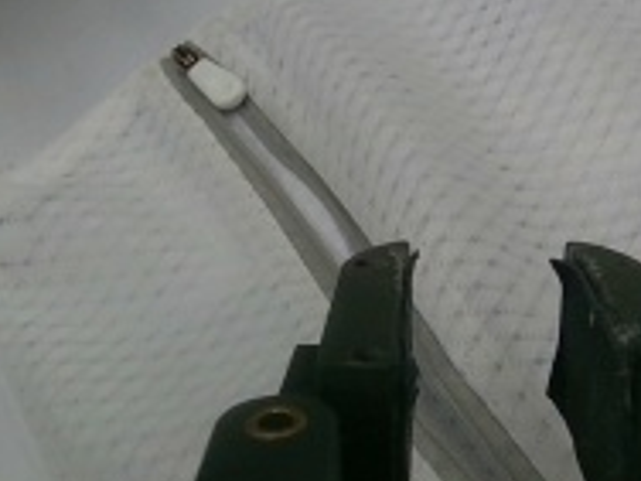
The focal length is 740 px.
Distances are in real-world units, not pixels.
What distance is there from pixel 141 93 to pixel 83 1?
2.27 inches

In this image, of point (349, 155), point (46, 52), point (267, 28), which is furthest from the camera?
point (46, 52)

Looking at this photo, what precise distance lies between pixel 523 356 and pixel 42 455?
11.6 centimetres

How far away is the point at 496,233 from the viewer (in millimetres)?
165

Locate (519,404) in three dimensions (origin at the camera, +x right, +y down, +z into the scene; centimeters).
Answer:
(4.1, 3.4, 14.7)

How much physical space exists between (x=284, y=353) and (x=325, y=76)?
0.08m

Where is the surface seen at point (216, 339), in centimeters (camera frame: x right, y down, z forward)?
(-2.4, 2.4, 18.5)

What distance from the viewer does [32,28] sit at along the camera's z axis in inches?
10.82

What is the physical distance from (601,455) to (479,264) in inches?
3.36

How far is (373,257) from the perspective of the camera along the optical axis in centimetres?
10.4

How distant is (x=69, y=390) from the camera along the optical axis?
19.3cm

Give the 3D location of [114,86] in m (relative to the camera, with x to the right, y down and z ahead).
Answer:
(-0.062, -0.047, 0.245)

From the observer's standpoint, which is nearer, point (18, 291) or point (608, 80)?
point (608, 80)

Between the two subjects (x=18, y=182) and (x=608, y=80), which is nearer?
(x=608, y=80)

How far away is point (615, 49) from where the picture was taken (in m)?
0.19

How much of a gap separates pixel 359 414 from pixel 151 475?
11.1 cm

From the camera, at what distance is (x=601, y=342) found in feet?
0.26

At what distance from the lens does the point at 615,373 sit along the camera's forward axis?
7.4 centimetres

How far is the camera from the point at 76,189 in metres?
0.23

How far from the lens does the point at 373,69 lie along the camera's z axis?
20.7 centimetres

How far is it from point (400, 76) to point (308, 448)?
15.1cm

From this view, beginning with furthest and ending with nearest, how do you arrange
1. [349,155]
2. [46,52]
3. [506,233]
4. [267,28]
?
[46,52]
[267,28]
[349,155]
[506,233]

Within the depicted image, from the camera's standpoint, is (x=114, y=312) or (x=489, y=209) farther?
(x=114, y=312)
